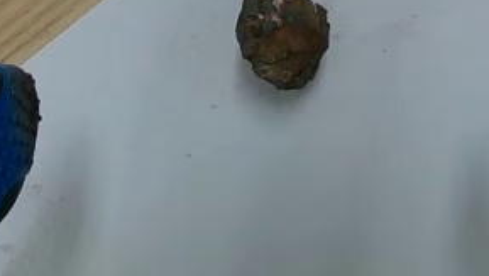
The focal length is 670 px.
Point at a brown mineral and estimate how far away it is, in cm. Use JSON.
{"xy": [283, 31], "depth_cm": 14.0}
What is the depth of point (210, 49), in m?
0.16
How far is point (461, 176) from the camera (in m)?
0.17
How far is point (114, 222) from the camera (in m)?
0.16
